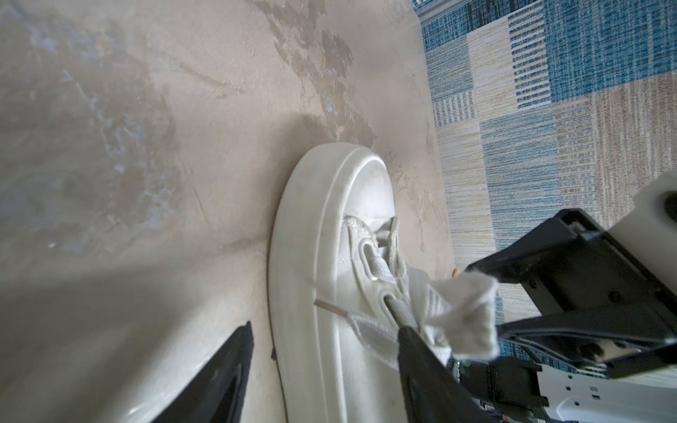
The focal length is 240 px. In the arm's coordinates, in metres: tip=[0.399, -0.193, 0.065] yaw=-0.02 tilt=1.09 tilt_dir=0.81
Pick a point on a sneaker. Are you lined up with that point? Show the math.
Sneaker: pixel (337, 266)
Going straight down, the gripper lands at: (245, 324)
Error right in the picture ≈ 0.023 m
Error up in the picture ≈ 0.026 m
Picture right, in the arm's axes = (cos(yaw), sin(yaw)) = (cos(-0.02), sin(-0.02)) = (1.000, -0.020)
Picture up, in the arm's axes = (-sin(yaw), cos(yaw)) = (0.020, 1.000)
Move = error right × picture right + error up × picture up = 0.023 × (1.000, -0.020) + 0.026 × (0.020, 1.000) = (0.024, 0.026) m
Goal = tip + move = (0.399, -0.193) + (0.024, 0.026) = (0.423, -0.167) m
Distance to move = √(0.024² + 0.026²) = 0.035 m
Lined up (within 0.02 m)? 0.035 ≥ 0.02, so no
